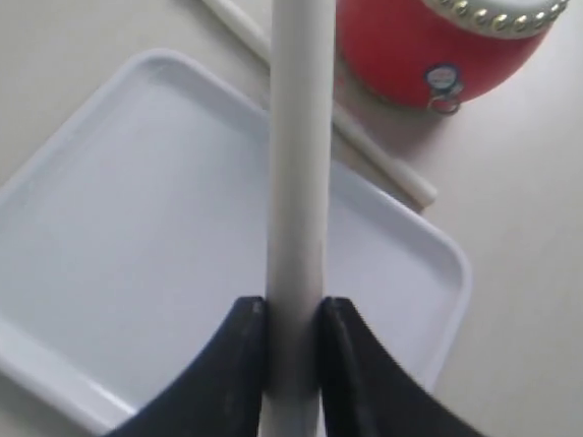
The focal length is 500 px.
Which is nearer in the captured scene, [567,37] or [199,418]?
[199,418]

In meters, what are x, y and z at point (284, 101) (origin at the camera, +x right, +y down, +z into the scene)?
(-0.001, -0.025, 0.104)

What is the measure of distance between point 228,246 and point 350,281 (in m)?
0.078

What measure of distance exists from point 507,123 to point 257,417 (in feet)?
1.127

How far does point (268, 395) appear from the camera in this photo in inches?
4.35

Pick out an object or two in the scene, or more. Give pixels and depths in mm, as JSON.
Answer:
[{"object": "tray", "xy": [93, 244], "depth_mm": 276}]

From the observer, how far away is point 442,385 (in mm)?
308

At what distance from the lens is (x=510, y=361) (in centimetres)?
32.5

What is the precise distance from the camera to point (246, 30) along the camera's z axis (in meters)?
0.331

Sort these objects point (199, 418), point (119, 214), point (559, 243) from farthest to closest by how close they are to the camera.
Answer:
1. point (559, 243)
2. point (119, 214)
3. point (199, 418)

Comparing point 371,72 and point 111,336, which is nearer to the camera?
point 111,336

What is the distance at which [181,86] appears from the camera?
315mm

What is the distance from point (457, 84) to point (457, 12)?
48 millimetres

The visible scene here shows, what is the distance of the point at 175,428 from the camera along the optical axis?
0.068 m

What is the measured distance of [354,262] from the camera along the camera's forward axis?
314 millimetres

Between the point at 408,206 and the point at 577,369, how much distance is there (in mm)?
154

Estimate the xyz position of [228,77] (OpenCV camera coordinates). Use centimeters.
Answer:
(-4.1, -9.3, 32.7)

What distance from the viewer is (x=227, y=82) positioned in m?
0.325
